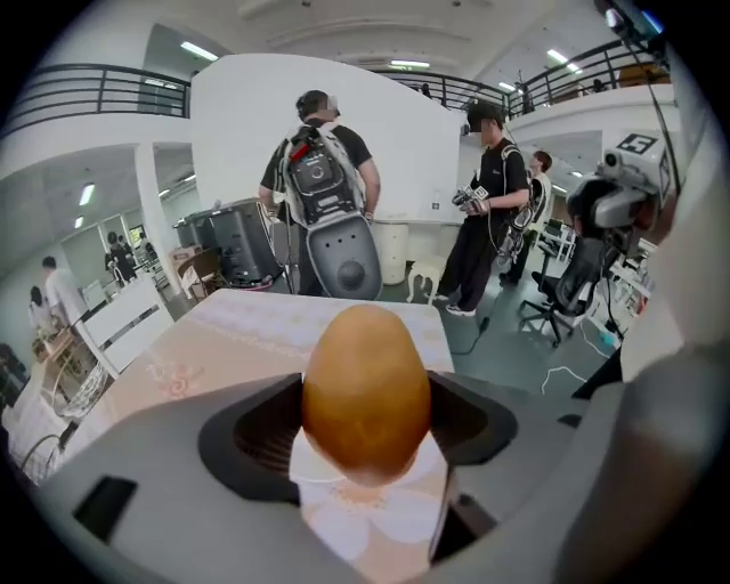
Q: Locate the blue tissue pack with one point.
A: No blue tissue pack visible
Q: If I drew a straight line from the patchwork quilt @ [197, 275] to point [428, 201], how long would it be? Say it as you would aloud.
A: Not in view
